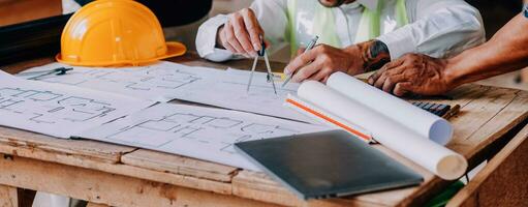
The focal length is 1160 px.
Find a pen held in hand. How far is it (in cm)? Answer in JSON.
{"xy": [306, 50], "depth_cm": 254.4}
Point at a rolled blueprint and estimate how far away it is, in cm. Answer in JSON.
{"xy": [386, 130], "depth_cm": 205.6}
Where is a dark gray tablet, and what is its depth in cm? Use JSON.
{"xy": [328, 164], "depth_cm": 193.3}
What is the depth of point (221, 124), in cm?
222.3
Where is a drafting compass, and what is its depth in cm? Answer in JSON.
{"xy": [267, 65], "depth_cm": 261.1}
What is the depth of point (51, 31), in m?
2.877
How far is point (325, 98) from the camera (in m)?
2.240
